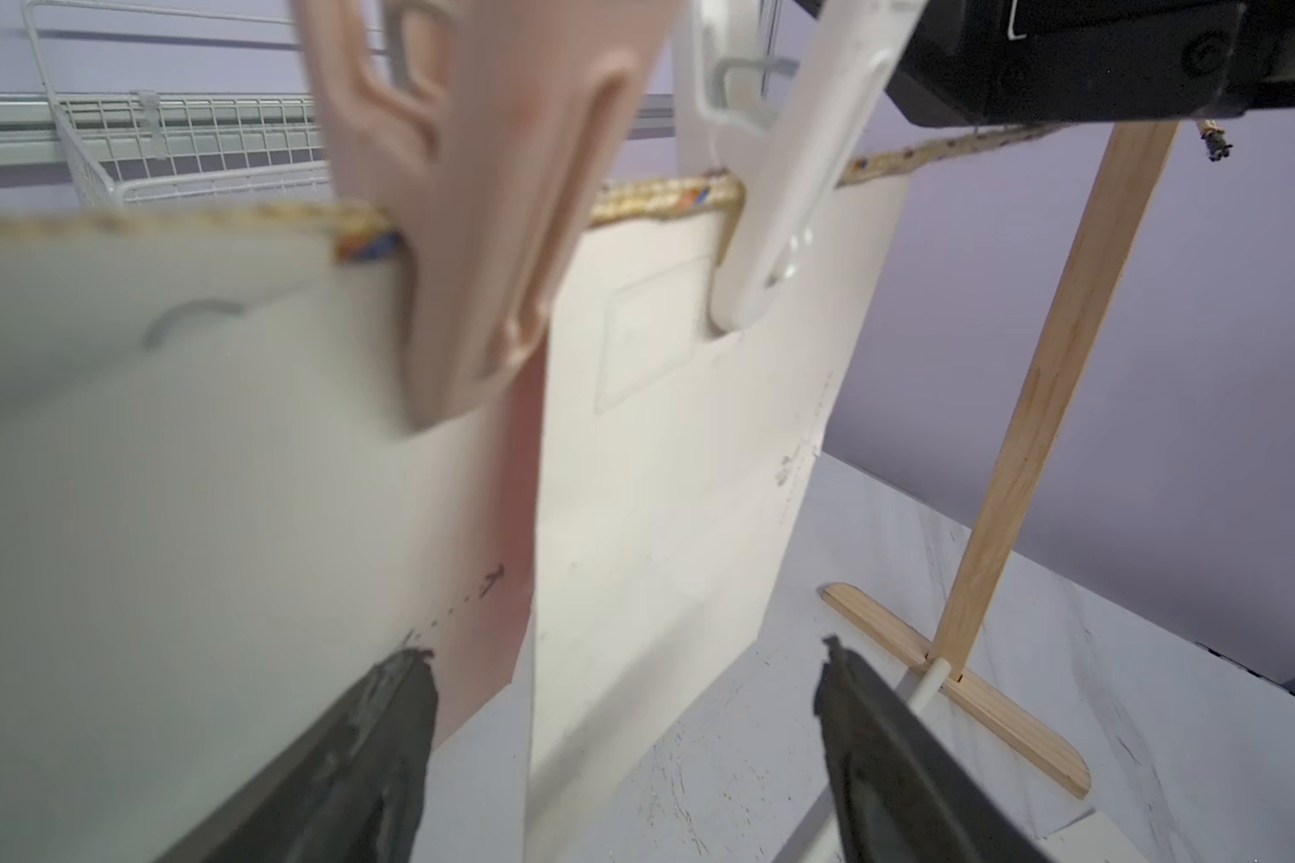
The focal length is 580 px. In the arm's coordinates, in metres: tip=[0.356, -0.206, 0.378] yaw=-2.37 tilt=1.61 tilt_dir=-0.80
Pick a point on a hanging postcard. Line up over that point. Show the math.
Hanging postcard: pixel (673, 429)
Where the gripper would land: (637, 681)
Error right in the picture ≈ 0.003 m
Error up in the picture ≈ 0.013 m
Picture right, in the arm's axes = (cos(yaw), sin(yaw)) = (cos(-2.37), sin(-2.37)) = (-0.717, -0.697)
Picture up, in the arm's axes = (-sin(yaw), cos(yaw)) = (0.697, -0.717)
Move = error right × picture right + error up × picture up = 0.003 × (-0.717, -0.697) + 0.013 × (0.697, -0.717) = (0.007, -0.011) m
Goal = tip + move = (0.356, -0.206) + (0.007, -0.011) = (0.363, -0.217) m
Distance to move = √(0.007² + (-0.011)²) = 0.013 m
Lined up to begin with (within 0.02 m)? 0.013 < 0.02, so yes
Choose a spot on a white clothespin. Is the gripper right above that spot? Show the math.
White clothespin: pixel (797, 142)
Where the gripper would land: (637, 681)
Error right in the picture ≈ 0.013 m
Error up in the picture ≈ 0.008 m
Picture right, in the arm's axes = (cos(yaw), sin(yaw)) = (cos(-2.37), sin(-2.37)) = (-0.717, -0.697)
Picture up, in the arm's axes = (-sin(yaw), cos(yaw)) = (0.697, -0.717)
Move = error right × picture right + error up × picture up = 0.013 × (-0.717, -0.697) + 0.008 × (0.697, -0.717) = (-0.004, -0.015) m
Goal = tip + move = (0.356, -0.206) + (-0.004, -0.015) = (0.352, -0.221) m
Distance to move = √((-0.004)² + (-0.015)²) = 0.016 m
Lined up (within 0.02 m)? 0.016 < 0.02, so yes
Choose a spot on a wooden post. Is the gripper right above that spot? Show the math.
Wooden post: pixel (1054, 382)
Where the gripper would land: (637, 681)
Error right in the picture ≈ 0.280 m
Error up in the picture ≈ 0.269 m
Picture right, in the arm's axes = (cos(yaw), sin(yaw)) = (cos(-2.37), sin(-2.37)) = (-0.717, -0.697)
Picture up, in the arm's axes = (-sin(yaw), cos(yaw)) = (0.697, -0.717)
Move = error right × picture right + error up × picture up = 0.280 × (-0.717, -0.697) + 0.269 × (0.697, -0.717) = (-0.013, -0.388) m
Goal = tip + move = (0.356, -0.206) + (-0.013, -0.388) = (0.343, -0.594) m
Distance to move = √((-0.013)² + (-0.388)²) = 0.388 m
Lined up (within 0.02 m)? 0.388 ≥ 0.02, so no
